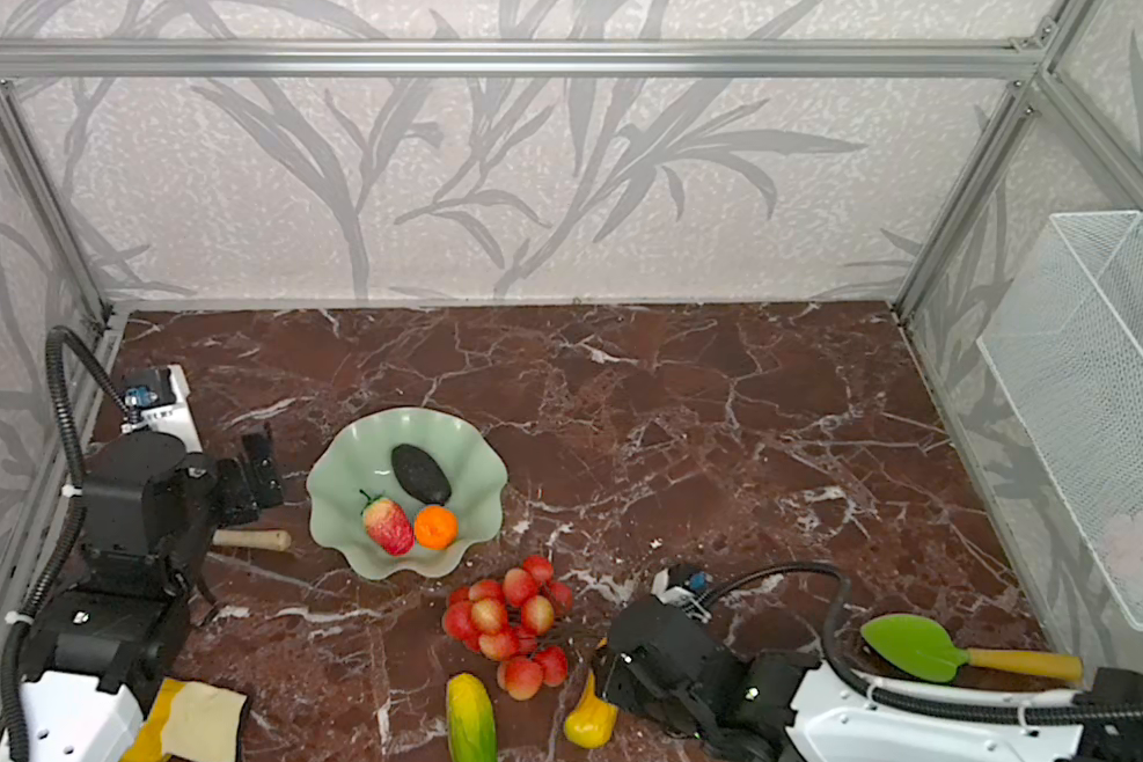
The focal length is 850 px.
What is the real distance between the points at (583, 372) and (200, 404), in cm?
51.7
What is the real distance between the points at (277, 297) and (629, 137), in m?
0.556
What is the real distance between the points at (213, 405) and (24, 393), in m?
0.238
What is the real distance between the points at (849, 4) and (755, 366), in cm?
46.1
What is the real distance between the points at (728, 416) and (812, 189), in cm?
32.6
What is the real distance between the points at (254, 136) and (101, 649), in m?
0.718
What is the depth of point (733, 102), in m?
1.042
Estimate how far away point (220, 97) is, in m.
1.018
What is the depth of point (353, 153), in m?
1.087
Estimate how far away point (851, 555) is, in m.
0.992
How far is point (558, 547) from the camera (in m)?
0.995
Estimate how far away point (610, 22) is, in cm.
96.2
